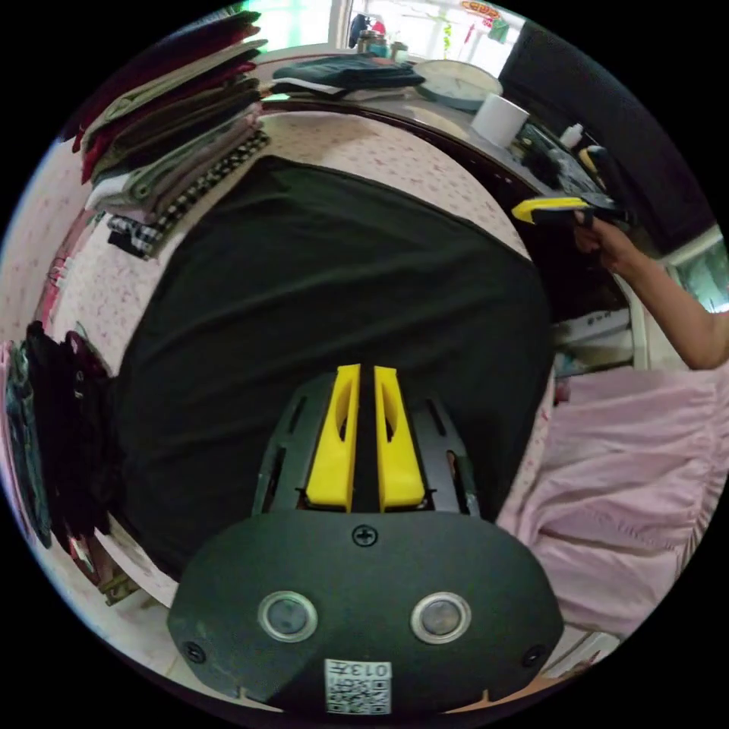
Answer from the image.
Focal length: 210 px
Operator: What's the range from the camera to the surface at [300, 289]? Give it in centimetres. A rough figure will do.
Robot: 29cm from the camera.
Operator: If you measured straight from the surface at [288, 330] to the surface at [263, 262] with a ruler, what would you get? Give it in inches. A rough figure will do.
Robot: About 5in apart.
